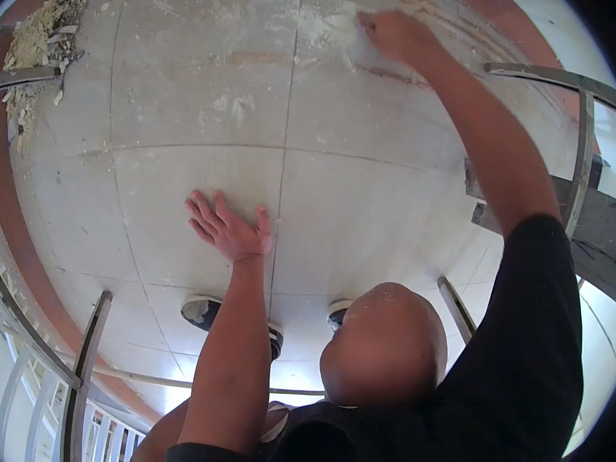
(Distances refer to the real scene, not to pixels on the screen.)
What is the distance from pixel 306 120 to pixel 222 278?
0.333 m

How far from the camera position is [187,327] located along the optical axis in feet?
1.652

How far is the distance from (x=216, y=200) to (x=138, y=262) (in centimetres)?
24.4

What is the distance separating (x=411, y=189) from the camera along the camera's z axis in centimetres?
42.1

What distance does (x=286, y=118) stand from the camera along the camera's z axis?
12.65 inches

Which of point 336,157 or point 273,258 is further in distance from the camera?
point 273,258

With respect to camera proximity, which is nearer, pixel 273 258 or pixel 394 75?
pixel 394 75

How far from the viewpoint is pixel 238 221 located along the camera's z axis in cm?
35.6

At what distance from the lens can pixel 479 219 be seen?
372 millimetres

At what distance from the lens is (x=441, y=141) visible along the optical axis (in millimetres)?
373

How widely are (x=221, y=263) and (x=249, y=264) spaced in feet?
0.222

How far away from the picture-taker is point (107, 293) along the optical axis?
0.412 metres

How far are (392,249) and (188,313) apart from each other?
451mm

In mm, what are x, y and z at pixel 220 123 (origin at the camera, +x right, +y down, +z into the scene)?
(-127, -160, 307)

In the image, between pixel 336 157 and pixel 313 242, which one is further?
pixel 313 242

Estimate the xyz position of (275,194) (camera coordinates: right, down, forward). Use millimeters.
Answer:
(-53, -59, 380)

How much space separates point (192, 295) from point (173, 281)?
0.173ft

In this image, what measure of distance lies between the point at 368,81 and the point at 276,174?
0.699 feet

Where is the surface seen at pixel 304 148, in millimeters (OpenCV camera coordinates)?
(-4, -126, 350)

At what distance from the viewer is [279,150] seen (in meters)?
0.345

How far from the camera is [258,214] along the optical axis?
369 millimetres
